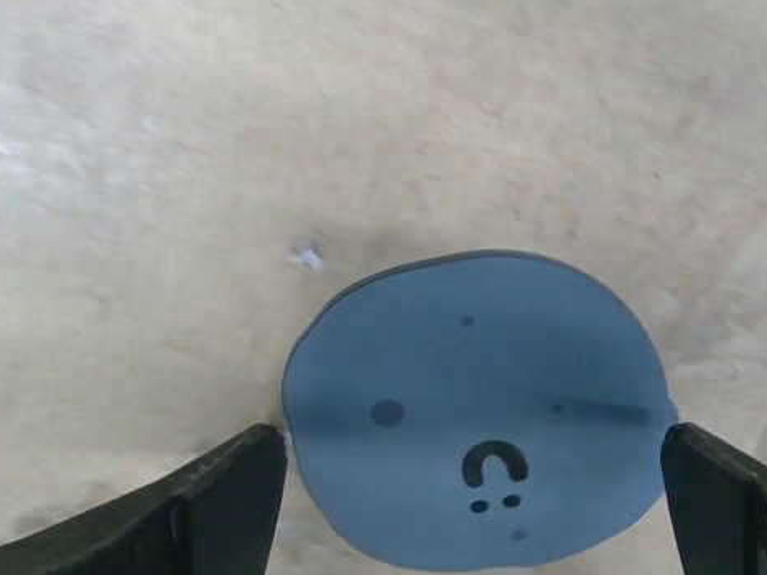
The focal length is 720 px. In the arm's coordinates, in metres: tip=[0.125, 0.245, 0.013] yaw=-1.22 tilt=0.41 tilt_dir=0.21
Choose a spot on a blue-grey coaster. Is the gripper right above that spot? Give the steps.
Blue-grey coaster: pixel (479, 409)
Spot straight below the gripper: (472, 428)
Gap right in the picture ≈ 0.002 m
Gap up in the picture ≈ 0.005 m
Picture right, in the arm's axes = (cos(yaw), sin(yaw)) = (cos(-1.22), sin(-1.22)) = (0.344, -0.939)
Picture up, in the arm's axes = (-sin(yaw), cos(yaw)) = (0.939, 0.344)
Move = gap right × picture right + gap up × picture up = 0.002 × (0.344, -0.939) + 0.005 × (0.939, 0.344) = (0.005, 0.000) m
Goal = tip + move = (0.125, 0.245) + (0.005, 0.000) = (0.130, 0.245) m
Length of the move = √(0.005² + 0.000²) = 0.005 m
Lined up (within 0.02 m)? 0.005 < 0.02, so yes
